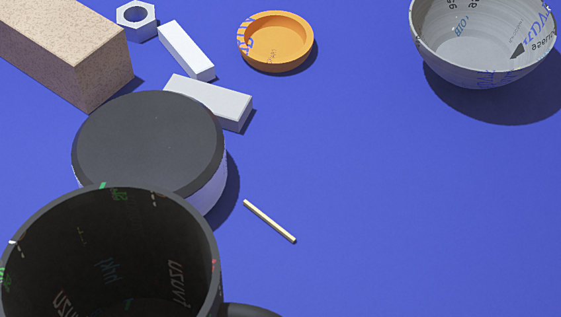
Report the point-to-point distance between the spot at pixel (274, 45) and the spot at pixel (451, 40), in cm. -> around 11.9 cm
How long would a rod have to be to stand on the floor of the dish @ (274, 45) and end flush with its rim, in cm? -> around 0.9 cm
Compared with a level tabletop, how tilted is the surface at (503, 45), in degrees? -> around 47 deg
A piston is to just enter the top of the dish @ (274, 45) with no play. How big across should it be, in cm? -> around 4.2 cm
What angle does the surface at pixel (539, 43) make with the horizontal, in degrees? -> around 63 deg
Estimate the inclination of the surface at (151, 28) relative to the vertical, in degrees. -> around 0 deg
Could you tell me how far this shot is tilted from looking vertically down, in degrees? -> around 38 deg
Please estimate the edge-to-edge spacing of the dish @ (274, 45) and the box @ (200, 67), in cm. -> around 2.2 cm
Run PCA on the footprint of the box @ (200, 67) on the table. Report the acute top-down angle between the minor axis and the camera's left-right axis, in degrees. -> around 34 deg
